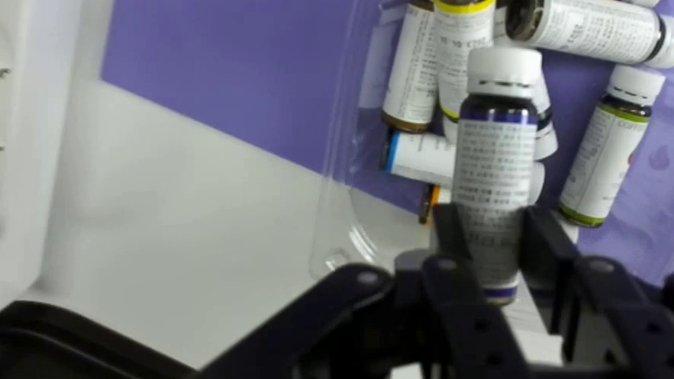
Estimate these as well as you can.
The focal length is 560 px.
Q: Distance of the spot at pixel column 555, row 46 from camera < 160 mm?
[1] Yes
[2] No
A: 2
Q: Pick the nearer of the spot at pixel column 546, row 200 and the spot at pixel column 386, row 293.
[1] the spot at pixel column 386, row 293
[2] the spot at pixel column 546, row 200
A: 1
Q: What's the camera's distance to the spot at pixel column 665, row 203?
[1] 161 mm
[2] 55 mm
[3] 94 mm
[4] 275 mm
A: 4
Q: The spot at pixel column 270, row 290 or the spot at pixel column 275, row 376, which one's closer?
[1] the spot at pixel column 275, row 376
[2] the spot at pixel column 270, row 290
A: 1
Q: What's the camera's distance to the spot at pixel column 59, row 285?
[1] 369 mm
[2] 665 mm
[3] 1199 mm
[4] 2162 mm
A: 1
Q: What's the spatial distance between the spot at pixel column 59, row 285 and the spot at pixel column 386, row 293?
[1] 313 mm
[2] 1321 mm
[3] 643 mm
A: 1
